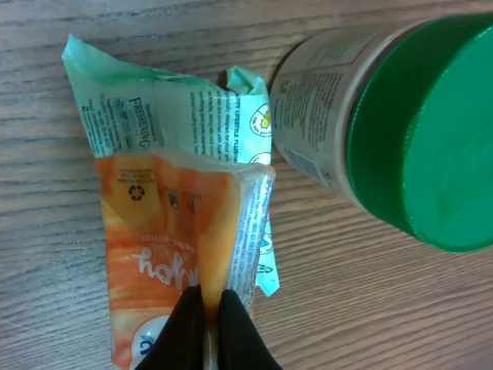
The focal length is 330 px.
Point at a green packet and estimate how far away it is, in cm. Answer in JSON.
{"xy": [150, 107], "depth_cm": 11.2}
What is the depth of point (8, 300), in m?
0.153
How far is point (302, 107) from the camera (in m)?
0.122
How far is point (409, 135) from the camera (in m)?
0.081
